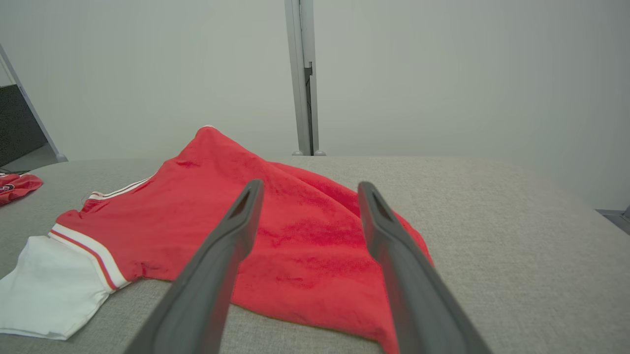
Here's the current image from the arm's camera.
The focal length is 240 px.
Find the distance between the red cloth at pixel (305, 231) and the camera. 25.4 cm
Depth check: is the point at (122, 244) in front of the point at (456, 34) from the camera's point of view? yes
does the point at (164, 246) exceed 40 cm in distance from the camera no
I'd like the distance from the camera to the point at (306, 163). 42.9 cm
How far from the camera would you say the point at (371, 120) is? 68.8 cm
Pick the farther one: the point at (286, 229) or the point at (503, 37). the point at (503, 37)
